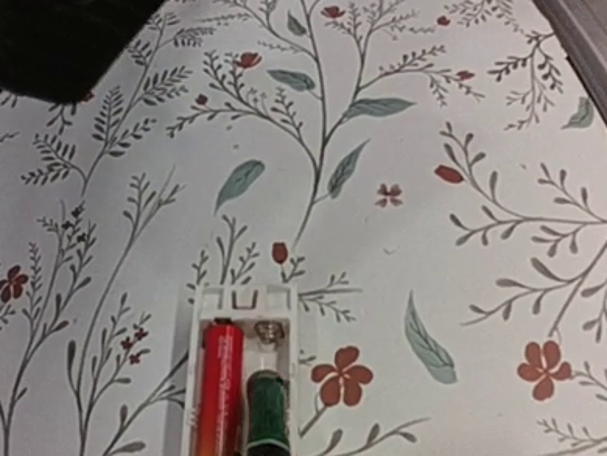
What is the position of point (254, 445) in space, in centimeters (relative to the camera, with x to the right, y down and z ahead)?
(-0.9, 4.1, 9.5)

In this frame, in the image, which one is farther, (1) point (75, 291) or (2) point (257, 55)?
(2) point (257, 55)

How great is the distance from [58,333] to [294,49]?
163 mm

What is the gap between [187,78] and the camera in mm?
233

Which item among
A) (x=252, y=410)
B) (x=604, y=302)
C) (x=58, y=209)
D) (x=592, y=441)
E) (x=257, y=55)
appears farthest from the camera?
(x=257, y=55)

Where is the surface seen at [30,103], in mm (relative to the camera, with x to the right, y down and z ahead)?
(-134, -61, 232)

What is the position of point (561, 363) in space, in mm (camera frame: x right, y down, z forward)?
(81, 42, 150)

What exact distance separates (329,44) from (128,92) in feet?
0.319

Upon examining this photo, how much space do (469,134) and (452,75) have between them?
0.037 meters

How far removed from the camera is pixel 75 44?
6.6 cm

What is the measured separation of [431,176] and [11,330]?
6.38 inches

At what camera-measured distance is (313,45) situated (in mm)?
242

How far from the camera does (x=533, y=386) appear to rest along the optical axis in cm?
14.6

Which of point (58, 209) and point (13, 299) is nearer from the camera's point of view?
point (13, 299)

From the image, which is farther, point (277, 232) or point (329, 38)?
point (329, 38)

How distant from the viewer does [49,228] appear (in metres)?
0.188

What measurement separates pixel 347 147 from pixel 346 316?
0.071m

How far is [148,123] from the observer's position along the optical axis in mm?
217

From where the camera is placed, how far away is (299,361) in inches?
6.13

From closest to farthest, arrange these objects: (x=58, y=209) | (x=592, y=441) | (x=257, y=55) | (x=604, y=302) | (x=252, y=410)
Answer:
(x=252, y=410) < (x=592, y=441) < (x=604, y=302) < (x=58, y=209) < (x=257, y=55)

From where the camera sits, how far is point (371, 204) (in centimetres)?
18.7

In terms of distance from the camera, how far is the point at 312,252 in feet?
0.581
